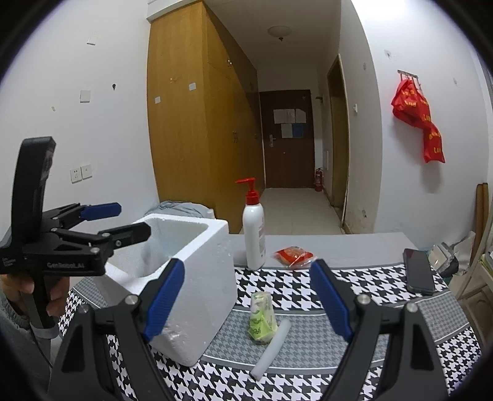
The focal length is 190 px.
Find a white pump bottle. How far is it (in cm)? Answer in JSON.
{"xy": [254, 234], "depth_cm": 38.3}
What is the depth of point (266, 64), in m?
2.871
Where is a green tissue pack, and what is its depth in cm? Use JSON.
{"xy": [262, 318], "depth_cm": 23.7}
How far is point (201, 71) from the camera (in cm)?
116.7
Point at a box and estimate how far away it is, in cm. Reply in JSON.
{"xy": [200, 278], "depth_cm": 21.6}
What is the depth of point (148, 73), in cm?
124.0
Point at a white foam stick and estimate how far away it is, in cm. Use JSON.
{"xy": [273, 352], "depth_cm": 20.5}
